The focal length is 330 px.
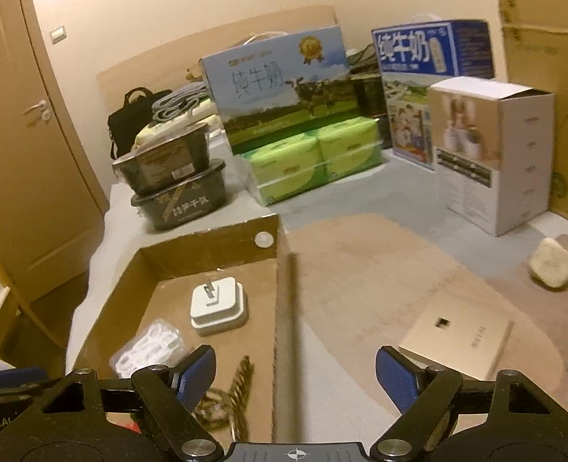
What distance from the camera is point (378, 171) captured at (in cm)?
62.2

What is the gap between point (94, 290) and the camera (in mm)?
545

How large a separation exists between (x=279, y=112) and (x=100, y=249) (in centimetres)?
51.0

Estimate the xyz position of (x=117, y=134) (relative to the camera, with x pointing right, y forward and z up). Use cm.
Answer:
(-79.8, 142.6, 48.6)

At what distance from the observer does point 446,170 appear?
1.410ft

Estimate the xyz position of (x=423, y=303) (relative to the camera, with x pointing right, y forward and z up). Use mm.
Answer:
(145, 319, -72)

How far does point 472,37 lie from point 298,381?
524 mm

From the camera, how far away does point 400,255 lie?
0.393 metres

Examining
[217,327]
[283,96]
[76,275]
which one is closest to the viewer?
[217,327]

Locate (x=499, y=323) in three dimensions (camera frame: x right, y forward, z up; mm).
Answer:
(201, 254, -81)

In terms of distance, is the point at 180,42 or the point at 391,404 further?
the point at 180,42

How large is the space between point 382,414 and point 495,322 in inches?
5.48

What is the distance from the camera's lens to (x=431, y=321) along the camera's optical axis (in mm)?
284

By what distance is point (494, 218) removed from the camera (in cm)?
36.4

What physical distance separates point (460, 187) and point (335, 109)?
12.53 inches

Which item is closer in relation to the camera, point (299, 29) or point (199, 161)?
point (199, 161)

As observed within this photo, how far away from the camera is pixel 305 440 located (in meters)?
0.225

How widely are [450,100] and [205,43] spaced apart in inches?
58.35

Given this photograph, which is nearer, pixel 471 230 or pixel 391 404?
pixel 391 404

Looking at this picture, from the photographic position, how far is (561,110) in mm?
306

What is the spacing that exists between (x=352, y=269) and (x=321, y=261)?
0.152 ft

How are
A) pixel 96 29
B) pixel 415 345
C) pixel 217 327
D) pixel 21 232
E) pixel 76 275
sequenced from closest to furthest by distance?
pixel 415 345 < pixel 217 327 < pixel 96 29 < pixel 21 232 < pixel 76 275

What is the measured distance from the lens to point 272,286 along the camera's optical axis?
403 mm
